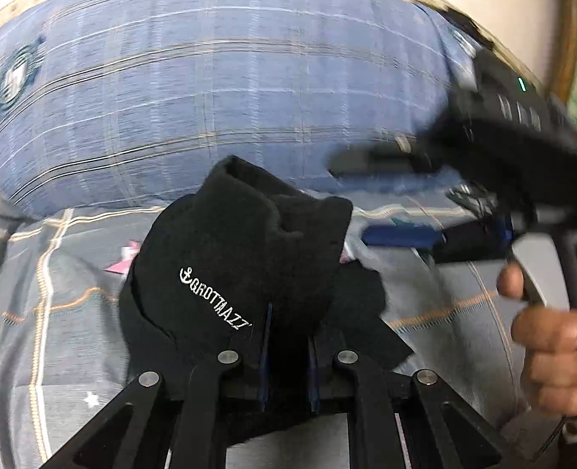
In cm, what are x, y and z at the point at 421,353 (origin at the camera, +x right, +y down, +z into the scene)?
(12.8, 11.4, 20.9)

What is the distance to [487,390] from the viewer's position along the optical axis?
0.172 metres

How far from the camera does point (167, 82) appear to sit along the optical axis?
320 millimetres

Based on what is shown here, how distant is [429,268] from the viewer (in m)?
0.297

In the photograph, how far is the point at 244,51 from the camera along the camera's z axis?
1.090 feet

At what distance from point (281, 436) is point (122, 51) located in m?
0.527

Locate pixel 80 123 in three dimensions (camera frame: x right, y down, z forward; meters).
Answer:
(-0.338, -0.183, 0.297)

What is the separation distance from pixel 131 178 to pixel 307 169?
0.986 feet

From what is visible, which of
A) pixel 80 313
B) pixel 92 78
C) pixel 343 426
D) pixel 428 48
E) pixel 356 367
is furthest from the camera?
pixel 428 48

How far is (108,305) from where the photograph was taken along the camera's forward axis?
209 mm

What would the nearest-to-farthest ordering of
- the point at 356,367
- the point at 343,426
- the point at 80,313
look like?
the point at 356,367 < the point at 343,426 < the point at 80,313

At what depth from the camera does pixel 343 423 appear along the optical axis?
0.537 feet

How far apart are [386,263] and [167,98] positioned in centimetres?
38.8

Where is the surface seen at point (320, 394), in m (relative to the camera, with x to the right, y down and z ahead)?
(0.009, 0.043, 0.061)

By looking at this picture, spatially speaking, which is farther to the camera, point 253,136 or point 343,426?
point 253,136

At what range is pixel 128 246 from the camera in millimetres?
279

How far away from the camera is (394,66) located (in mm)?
393

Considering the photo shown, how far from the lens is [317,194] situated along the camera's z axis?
0.434 meters

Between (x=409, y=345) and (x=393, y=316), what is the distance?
3.5 cm

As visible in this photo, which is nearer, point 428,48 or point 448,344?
point 448,344

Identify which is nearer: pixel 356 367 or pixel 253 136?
pixel 356 367

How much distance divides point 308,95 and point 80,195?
16.93 inches

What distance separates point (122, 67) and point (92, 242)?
0.275m
